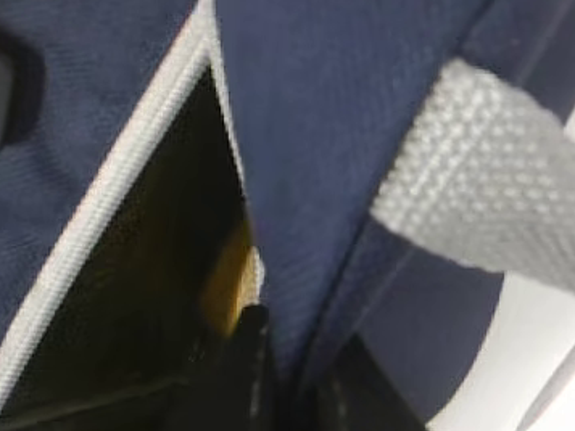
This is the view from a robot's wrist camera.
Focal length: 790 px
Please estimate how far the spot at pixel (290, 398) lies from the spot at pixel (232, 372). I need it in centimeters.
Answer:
Around 0.8 cm, point to point.
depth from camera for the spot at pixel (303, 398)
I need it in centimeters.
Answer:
Looks like 9.9 cm.
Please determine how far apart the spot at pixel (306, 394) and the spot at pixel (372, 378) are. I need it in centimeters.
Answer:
Looks like 0.8 cm.
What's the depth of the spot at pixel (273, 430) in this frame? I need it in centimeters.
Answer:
About 8.8 cm from the camera.
